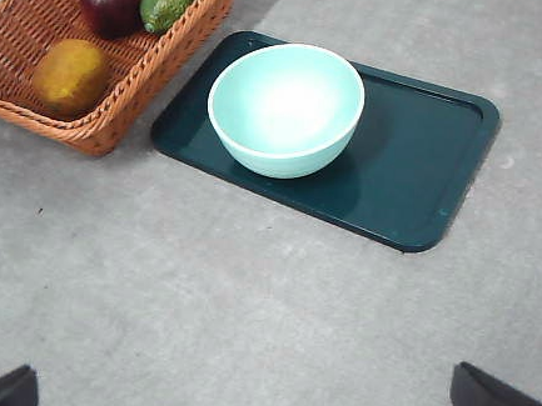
planar gripper move to the bowl seen at x=288, y=110 = right by 1.5 inches, then up by 0.2 inches
axial distance tip to the bowl seen at x=288, y=110 = 15.4 inches
L/R of the plate seen at x=433, y=149 w.r.t. gripper = right
gripper advance to level with the plate seen at x=433, y=149 = 14.0 inches
